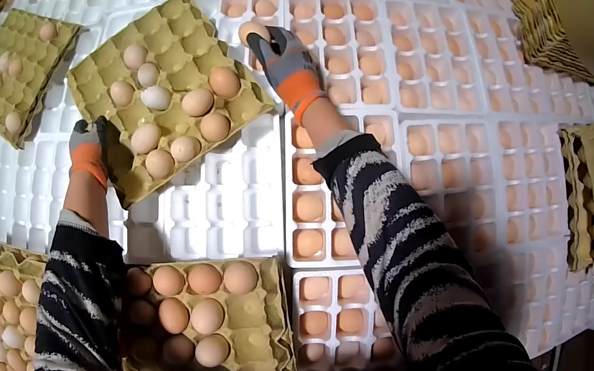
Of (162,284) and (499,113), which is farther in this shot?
(499,113)

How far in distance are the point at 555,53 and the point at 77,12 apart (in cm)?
102.7

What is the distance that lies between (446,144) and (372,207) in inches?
10.57

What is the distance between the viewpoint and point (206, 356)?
1.186ft

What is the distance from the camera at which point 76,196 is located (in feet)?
1.107

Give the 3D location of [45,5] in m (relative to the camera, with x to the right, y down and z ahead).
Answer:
(-0.621, -0.432, 0.523)

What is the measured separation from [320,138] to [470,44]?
0.392 meters

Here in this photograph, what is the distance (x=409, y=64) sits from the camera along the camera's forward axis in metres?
0.530

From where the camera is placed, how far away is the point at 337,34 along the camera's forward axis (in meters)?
0.539

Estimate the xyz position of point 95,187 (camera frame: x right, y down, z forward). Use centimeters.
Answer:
(-26.5, 0.9, 37.0)

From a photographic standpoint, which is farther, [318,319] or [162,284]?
[318,319]

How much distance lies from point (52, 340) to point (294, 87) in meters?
0.417

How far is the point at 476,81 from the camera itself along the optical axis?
1.705ft

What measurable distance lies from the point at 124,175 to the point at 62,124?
207 mm

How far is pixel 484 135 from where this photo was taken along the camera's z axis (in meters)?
0.513

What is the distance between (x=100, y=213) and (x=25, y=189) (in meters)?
0.300

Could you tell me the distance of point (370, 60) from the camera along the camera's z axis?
533 mm

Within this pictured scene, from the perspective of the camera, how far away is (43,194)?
1.548 feet

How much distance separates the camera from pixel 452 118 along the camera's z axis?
1.650 feet

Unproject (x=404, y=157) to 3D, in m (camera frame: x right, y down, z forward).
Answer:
(0.172, -0.041, 0.496)
